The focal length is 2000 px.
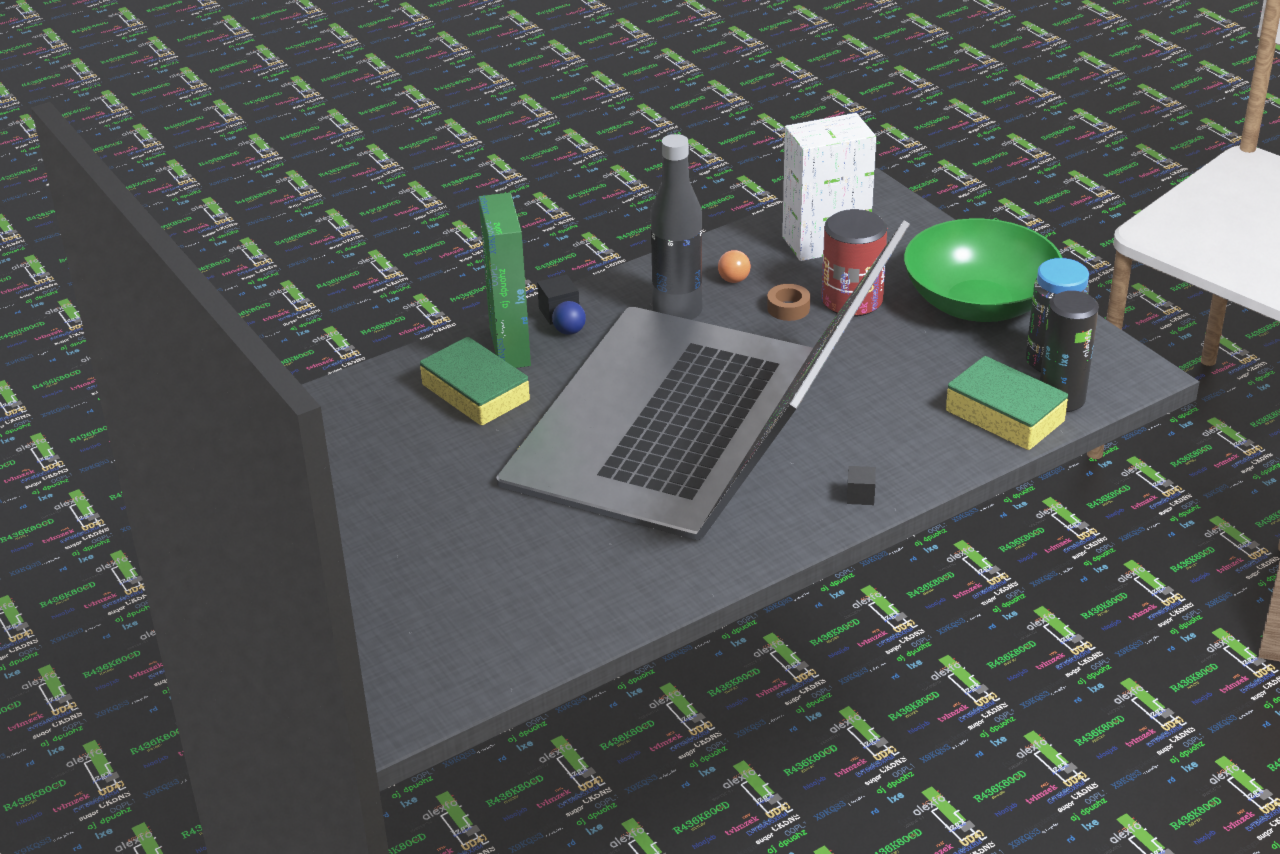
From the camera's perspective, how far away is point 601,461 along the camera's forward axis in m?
2.168

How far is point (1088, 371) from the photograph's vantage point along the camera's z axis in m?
2.212

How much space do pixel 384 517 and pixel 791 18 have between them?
3112 mm

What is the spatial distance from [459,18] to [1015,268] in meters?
2.838

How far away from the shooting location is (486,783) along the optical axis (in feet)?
9.787

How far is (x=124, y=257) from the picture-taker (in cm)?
185.4

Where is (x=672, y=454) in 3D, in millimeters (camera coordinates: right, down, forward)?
(35, 30, 2173)

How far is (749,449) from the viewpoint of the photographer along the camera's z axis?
216.4cm

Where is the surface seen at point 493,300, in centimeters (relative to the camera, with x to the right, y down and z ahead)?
(-16.7, -14.4, 227.0)

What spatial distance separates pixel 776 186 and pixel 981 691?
1548 millimetres

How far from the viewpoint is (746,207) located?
425.7 cm

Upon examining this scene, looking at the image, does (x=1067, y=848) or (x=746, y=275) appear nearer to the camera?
(x=746, y=275)

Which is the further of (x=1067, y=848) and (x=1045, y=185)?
(x=1045, y=185)

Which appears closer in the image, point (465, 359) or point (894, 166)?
point (465, 359)

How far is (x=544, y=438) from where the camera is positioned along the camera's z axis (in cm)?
220.2

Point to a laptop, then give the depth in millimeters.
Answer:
(671,416), 2227 millimeters

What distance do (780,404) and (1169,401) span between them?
0.467m

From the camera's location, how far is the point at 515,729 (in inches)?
120.83

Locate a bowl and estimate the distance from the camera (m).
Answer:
(978, 267), 2.455 m
